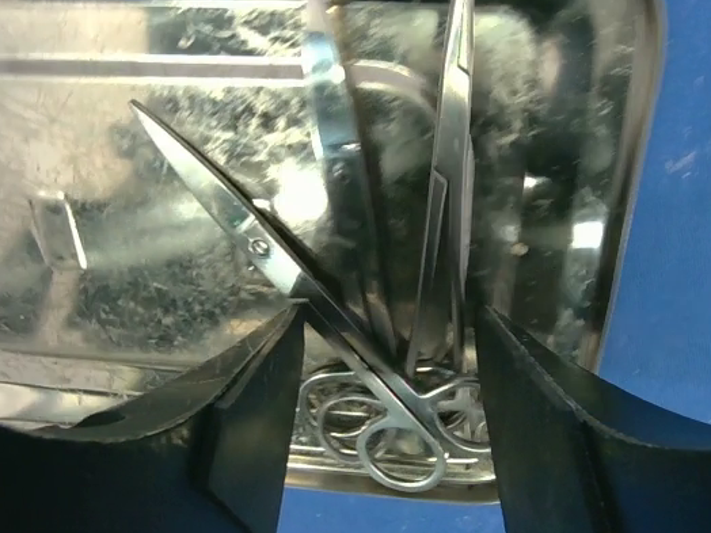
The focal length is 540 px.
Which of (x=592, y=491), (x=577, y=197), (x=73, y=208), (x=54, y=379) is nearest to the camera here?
(x=592, y=491)

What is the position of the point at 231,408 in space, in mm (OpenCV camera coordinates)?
(-20, 23, 86)

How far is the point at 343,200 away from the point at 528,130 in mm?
49

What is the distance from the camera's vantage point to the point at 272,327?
12.7cm

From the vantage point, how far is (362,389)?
0.163 m

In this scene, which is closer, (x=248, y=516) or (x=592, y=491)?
(x=592, y=491)

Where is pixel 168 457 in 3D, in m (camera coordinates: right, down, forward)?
(-0.022, 0.022, 0.064)

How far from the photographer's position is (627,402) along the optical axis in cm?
7.9

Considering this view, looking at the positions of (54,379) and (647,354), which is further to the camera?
(54,379)

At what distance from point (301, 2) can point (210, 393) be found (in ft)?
0.288

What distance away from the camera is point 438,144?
0.417 ft

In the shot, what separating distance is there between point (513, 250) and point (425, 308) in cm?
2.9

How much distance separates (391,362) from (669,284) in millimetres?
78

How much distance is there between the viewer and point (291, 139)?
0.444 ft

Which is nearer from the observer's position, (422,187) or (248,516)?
(248,516)

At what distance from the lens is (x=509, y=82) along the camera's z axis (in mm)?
120

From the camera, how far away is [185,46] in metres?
0.131

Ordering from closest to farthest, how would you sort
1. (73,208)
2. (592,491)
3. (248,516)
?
(592,491), (248,516), (73,208)

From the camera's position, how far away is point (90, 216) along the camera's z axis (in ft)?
0.514

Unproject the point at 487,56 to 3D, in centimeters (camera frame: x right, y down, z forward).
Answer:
(3.0, -4.8, 11.9)

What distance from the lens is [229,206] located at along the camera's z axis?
14.6cm

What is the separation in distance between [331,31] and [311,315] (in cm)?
7.5

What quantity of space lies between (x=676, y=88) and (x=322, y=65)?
0.266 feet
